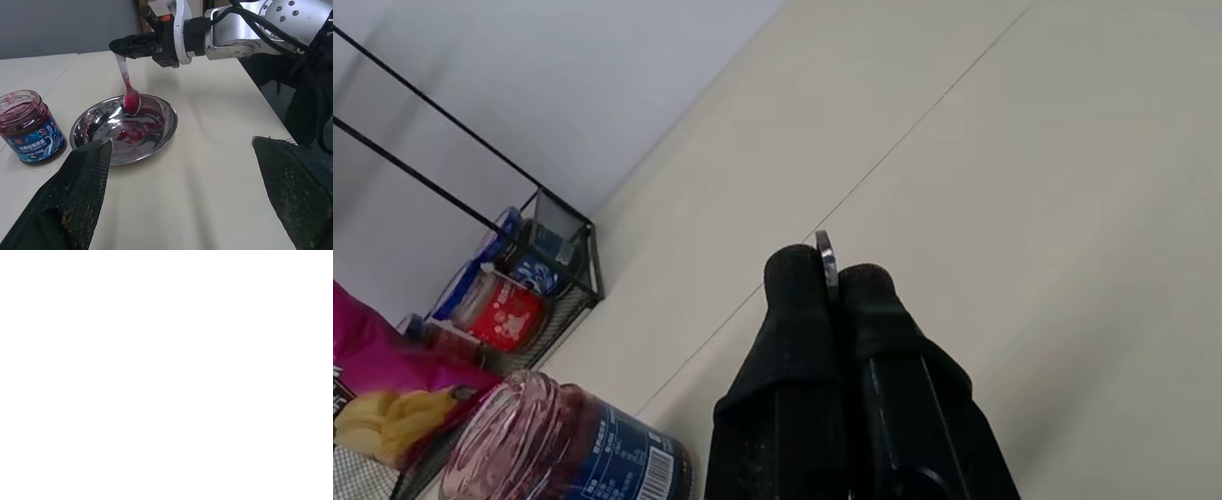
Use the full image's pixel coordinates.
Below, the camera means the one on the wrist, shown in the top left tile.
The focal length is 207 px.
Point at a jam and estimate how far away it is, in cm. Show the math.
Pixel: (20, 107)
Opposite edges: (8, 94), (47, 163)
Apparent span = sqrt((47 - 8)^2 + (163 - 94)^2) = 79 px
Real span: about 9.0 cm
Depth = focal length * real span / apparent span = 207 * 9.0 / 79 = 23.6 cm
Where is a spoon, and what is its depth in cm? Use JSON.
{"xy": [126, 78], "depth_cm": 29.5}
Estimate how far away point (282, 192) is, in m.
0.07
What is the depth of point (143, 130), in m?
0.28
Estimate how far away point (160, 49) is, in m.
0.26
